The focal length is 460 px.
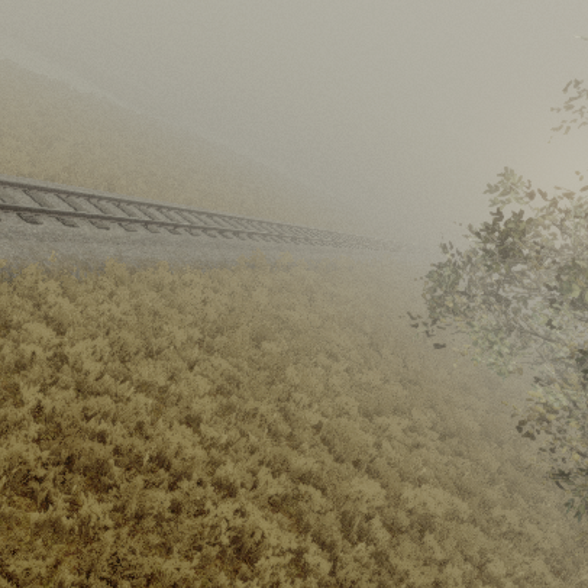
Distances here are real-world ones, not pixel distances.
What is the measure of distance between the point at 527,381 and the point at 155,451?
68.4 feet

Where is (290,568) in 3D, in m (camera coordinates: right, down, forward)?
(-0.06, 3.94, 6.44)

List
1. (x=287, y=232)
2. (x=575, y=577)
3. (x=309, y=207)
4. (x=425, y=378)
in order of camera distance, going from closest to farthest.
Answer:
(x=575, y=577) < (x=425, y=378) < (x=287, y=232) < (x=309, y=207)

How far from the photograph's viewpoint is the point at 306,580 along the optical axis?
6339 millimetres

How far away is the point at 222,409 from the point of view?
9090mm

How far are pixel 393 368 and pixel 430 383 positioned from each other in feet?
4.14

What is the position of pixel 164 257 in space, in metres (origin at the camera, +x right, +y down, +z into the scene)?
(-3.95, -1.09, 13.69)

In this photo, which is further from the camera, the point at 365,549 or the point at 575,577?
the point at 575,577

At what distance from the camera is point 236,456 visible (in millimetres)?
7757

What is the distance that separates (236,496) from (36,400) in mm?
3359

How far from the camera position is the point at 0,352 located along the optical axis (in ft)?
23.0

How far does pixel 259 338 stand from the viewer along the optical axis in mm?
12397

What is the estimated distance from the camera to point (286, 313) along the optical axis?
576 inches

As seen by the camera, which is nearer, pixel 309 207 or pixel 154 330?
pixel 154 330

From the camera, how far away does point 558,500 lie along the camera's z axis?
492 inches

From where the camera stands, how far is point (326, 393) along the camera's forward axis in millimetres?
11657

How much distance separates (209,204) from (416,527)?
17557 millimetres

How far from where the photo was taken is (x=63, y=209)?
1243cm

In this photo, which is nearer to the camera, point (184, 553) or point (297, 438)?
point (184, 553)

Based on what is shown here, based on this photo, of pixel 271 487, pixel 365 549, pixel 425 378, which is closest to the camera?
pixel 365 549
